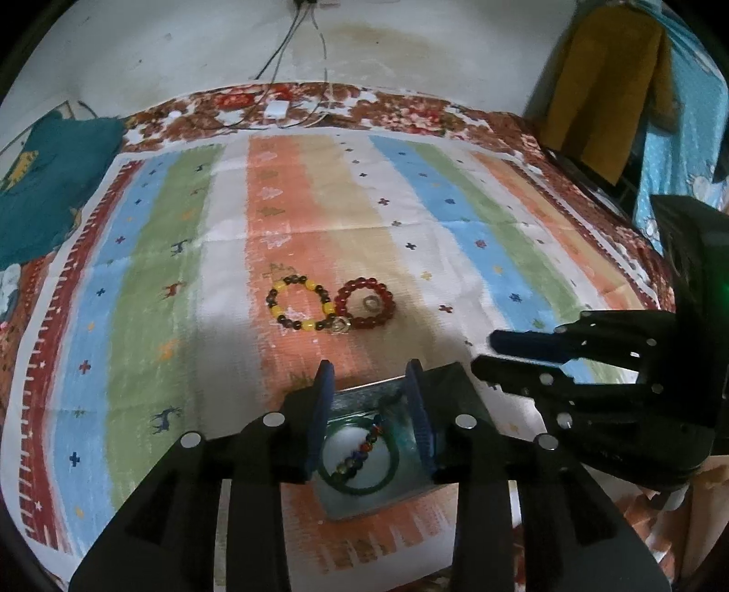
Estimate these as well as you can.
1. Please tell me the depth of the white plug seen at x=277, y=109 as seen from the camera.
0.696 metres, roughly.
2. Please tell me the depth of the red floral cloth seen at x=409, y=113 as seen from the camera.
0.832 metres, roughly.
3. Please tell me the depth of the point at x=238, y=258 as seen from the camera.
0.338 metres, roughly.
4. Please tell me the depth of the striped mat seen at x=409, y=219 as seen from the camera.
0.457 metres, roughly.
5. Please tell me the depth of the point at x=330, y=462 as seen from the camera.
0.213 metres, roughly.
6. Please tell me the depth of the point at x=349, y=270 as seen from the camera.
0.361 metres, roughly.
